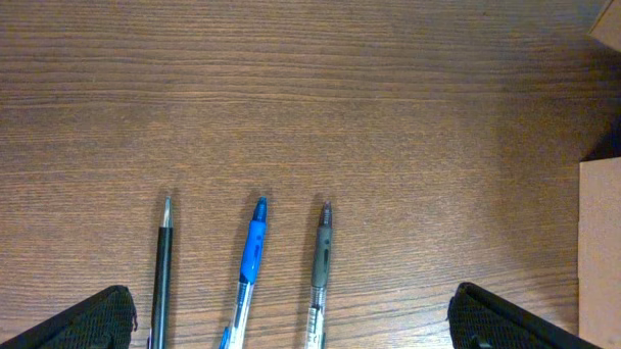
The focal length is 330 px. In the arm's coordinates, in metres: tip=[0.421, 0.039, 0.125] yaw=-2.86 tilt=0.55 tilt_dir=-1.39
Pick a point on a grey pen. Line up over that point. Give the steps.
Grey pen: at (316, 338)
Going straight down, the gripper lands at: (280, 250)
Error right in the image ≈ 0.025 m
Error up in the image ≈ -0.057 m
Image right, in the arm's axes = (cos(yaw), sin(yaw)) = (cos(-2.86), sin(-2.86)) = (-0.961, -0.278)
Image up, in the arm's axes = (-sin(yaw), cos(yaw)) = (0.278, -0.961)
Move = error right × image right + error up × image up = 0.025 × (-0.961, -0.278) + (-0.057) × (0.278, -0.961) = (-0.040, 0.048) m
New position = tip + move = (0.421, 0.039) + (-0.040, 0.048) = (0.381, 0.087) m
Length of the move = √((-0.040)² + 0.048²) = 0.062 m
Lined up before moving (within 0.02 m)? 0.062 ≥ 0.02, so no
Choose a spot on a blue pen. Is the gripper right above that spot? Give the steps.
Blue pen: at (234, 331)
Going straight down, the gripper lands at: (280, 250)
Error right in the image ≈ -0.030 m
Error up in the image ≈ -0.053 m
Image right, in the arm's axes = (cos(yaw), sin(yaw)) = (cos(-2.86), sin(-2.86)) = (-0.961, -0.278)
Image up, in the arm's axes = (-sin(yaw), cos(yaw)) = (0.278, -0.961)
Move = error right × image right + error up × image up = -0.030 × (-0.961, -0.278) + (-0.053) × (0.278, -0.961) = (0.014, 0.059) m
New position = tip + move = (0.421, 0.039) + (0.014, 0.059) = (0.435, 0.098) m
Length of the move = √(0.014² + 0.059²) = 0.061 m
Lined up (within 0.02 m)? 0.061 ≥ 0.02, so no
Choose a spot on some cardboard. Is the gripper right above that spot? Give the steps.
Cardboard: at (599, 226)
Going straight down, the gripper lands at: (280, 250)
Error right in the image ≈ 0.226 m
Error up in the image ≈ 0.020 m
Image right, in the arm's axes = (cos(yaw), sin(yaw)) = (cos(-2.86), sin(-2.86)) = (-0.961, -0.278)
Image up, in the arm's axes = (-sin(yaw), cos(yaw)) = (0.278, -0.961)
Move = error right × image right + error up × image up = 0.226 × (-0.961, -0.278) + 0.020 × (0.278, -0.961) = (-0.212, -0.082) m
New position = tip + move = (0.421, 0.039) + (-0.212, -0.082) = (0.209, -0.043) m
Length of the move = √((-0.212)² + (-0.082)²) = 0.227 m
Lined up (within 0.02 m)? 0.227 ≥ 0.02, so no
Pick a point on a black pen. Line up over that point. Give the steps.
Black pen: at (156, 342)
Going straight down, the gripper lands at: (280, 250)
Error right in the image ≈ -0.078 m
Error up in the image ≈ -0.059 m
Image right, in the arm's axes = (cos(yaw), sin(yaw)) = (cos(-2.86), sin(-2.86)) = (-0.961, -0.278)
Image up, in the arm's axes = (-sin(yaw), cos(yaw)) = (0.278, -0.961)
Move = error right × image right + error up × image up = -0.078 × (-0.961, -0.278) + (-0.059) × (0.278, -0.961) = (0.059, 0.078) m
New position = tip + move = (0.421, 0.039) + (0.059, 0.078) = (0.480, 0.117) m
Length of the move = √(0.059² + 0.078²) = 0.098 m
Lined up before moving (within 0.02 m)? 0.098 ≥ 0.02, so no
